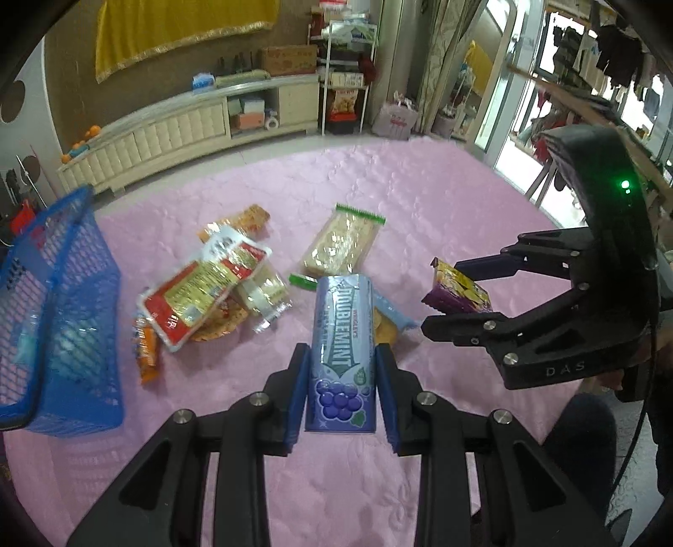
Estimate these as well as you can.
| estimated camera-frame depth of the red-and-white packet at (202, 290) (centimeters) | 21.9 |
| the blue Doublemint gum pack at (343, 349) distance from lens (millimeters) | 111 |
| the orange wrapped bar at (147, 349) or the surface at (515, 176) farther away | surface at (515, 176) |
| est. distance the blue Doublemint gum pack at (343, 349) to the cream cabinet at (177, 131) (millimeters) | 1500 |
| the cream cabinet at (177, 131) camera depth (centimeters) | 99.9 |
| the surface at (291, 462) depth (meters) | 0.160 |
